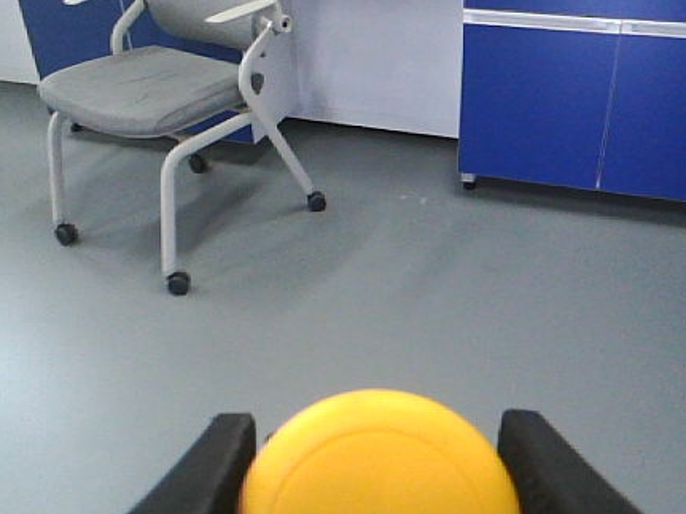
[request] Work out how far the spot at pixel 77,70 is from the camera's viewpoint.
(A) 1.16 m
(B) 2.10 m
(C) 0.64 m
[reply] B
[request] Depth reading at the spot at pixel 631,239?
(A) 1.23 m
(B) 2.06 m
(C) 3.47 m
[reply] B
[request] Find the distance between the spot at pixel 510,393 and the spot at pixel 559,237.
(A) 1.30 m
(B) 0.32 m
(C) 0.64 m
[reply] C
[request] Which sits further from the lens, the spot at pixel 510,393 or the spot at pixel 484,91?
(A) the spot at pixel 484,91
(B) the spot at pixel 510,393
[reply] A
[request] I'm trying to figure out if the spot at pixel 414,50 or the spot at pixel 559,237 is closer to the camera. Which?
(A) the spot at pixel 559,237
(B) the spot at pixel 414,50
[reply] A
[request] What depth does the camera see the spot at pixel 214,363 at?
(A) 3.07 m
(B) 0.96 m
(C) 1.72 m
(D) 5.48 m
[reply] C
